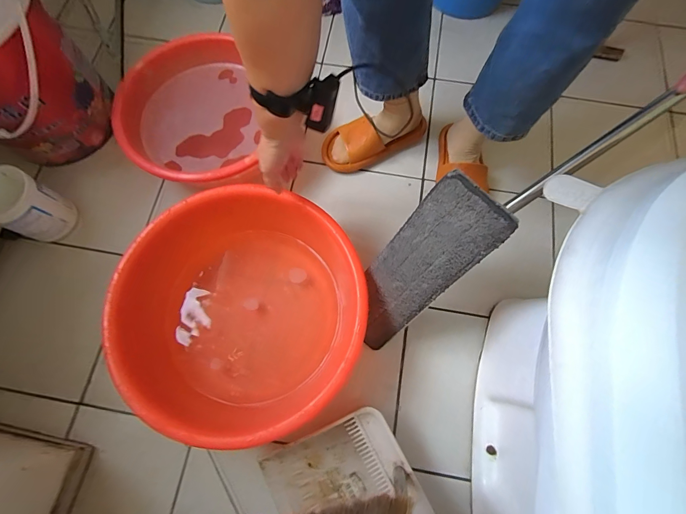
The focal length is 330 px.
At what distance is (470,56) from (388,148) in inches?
16.33

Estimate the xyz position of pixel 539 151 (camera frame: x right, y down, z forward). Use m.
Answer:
(0.509, -0.273, 0.864)

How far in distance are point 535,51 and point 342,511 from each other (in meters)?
0.637

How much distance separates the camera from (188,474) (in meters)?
0.617

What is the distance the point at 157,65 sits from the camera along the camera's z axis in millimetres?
757

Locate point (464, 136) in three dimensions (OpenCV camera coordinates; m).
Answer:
(0.261, -0.258, 0.714)

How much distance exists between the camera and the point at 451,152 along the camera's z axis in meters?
0.739

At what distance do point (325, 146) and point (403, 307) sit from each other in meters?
0.443

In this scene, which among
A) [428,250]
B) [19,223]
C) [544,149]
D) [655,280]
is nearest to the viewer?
[655,280]

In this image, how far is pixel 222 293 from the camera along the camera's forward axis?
675 mm

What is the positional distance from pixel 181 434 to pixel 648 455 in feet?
1.794

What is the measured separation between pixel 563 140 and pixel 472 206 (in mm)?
804

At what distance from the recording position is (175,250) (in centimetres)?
62.5

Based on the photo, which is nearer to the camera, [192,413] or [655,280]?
[655,280]

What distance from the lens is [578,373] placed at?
0.905 feet

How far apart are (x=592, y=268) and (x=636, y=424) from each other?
4.90 inches

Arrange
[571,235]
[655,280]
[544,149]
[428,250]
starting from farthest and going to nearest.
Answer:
[544,149] > [428,250] > [571,235] > [655,280]

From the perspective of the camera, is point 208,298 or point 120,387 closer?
point 120,387

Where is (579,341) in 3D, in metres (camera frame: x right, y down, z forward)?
(0.200, 0.071, 0.282)

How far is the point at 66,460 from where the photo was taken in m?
0.580

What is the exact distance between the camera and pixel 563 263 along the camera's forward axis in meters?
0.322

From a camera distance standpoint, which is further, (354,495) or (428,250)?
(354,495)

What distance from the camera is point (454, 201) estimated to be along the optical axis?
0.465m
